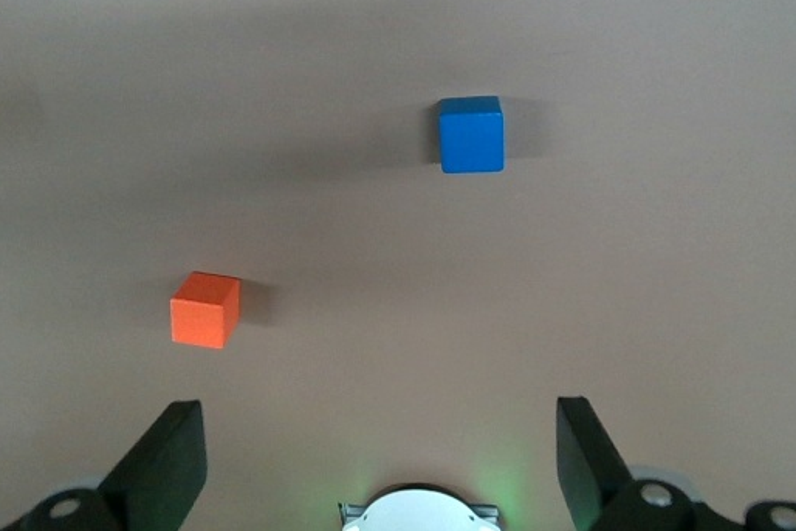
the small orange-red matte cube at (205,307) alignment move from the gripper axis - Left by 0.183 m, then down by 0.092 m
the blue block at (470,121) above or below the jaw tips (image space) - Above
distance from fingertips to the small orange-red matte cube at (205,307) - 0.429 m
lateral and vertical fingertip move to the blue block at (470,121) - Right by 0.052 m, then up by 0.077 m
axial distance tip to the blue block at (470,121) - 0.312 m
